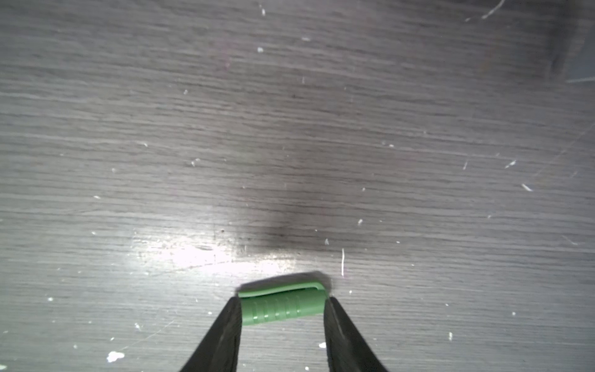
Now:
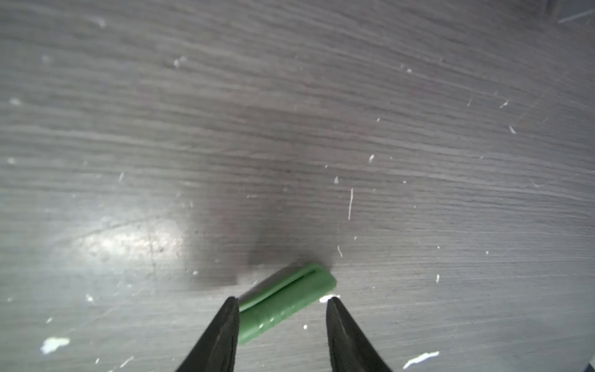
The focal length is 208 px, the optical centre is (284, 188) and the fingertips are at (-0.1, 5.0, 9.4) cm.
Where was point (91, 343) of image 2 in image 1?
[138, 359]
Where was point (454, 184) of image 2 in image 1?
[458, 244]
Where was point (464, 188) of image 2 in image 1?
[471, 246]
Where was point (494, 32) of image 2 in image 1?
[486, 100]
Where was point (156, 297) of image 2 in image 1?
[181, 329]
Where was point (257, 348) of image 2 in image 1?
out of view
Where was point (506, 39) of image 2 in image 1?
[502, 104]
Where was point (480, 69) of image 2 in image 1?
[473, 135]
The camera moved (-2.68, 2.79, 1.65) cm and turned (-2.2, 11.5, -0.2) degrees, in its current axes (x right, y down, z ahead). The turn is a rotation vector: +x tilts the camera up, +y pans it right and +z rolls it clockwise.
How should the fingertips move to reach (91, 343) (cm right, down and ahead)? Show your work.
Same point in image 1: (138, 359)
Lens distortion: small, but non-square pixels can throw off triangulation
Depth by eye ≈ 9.9 cm
Right of the camera ≈ -9.2 cm
Down from the camera ≈ 6.9 cm
From the fingertips = (right, down, depth) - fingertips = (-9.2, 6.9, 9.9) - (-0.1, 5.0, 9.4) = (-9.1, 1.9, 0.5) cm
Is that point where the fingertips would close? no
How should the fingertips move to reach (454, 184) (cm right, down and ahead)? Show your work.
Same point in image 1: (458, 244)
Lens distortion: small
Corrected for the turn = (458, 244) rotated by (2.2, -11.5, 0.2) degrees = (395, 229)
Shift in x = 395 - 454 = -59 px
Pixels from centre = 395 - 284 = 111 px
Depth = (focal length * move right - pixels from centre * move ahead) / shift = (208 * (-2.68) - 111 * 1.65) / (-59) = (-557.44 - 183.15) / (-59) = -740.59 / (-59) = 12.6 cm
Right of the camera = (x - centre x) * depth / focal length = (454 - 284) * 12.6 / 208 = 10.3 cm
Down from the camera = (y - centre y) * depth / focal length = (184 - 188) * 12.6 / 208 = -0.2 cm
From the fingertips = (right, down, depth) - fingertips = (10.3, -0.2, 12.6) - (-0.1, 5.0, 9.4) = (10.4, -5.2, 3.2) cm
Is that point where the fingertips would close? no
